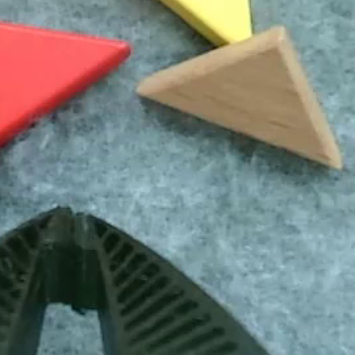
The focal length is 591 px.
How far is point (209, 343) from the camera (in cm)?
8.7
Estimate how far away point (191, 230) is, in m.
0.133
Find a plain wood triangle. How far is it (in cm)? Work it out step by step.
Position in the image: (249, 91)
Endpoints: (238, 132), (277, 27)
Size in pixels = √((277 − 238)² + (132 − 27)²) = 112 px
Real size ≈ 2.5 cm
Distance = focal length × real size ÷ size in pixels = 591 × 2.5 ÷ 112 = 13.2 cm
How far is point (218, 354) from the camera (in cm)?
8.6
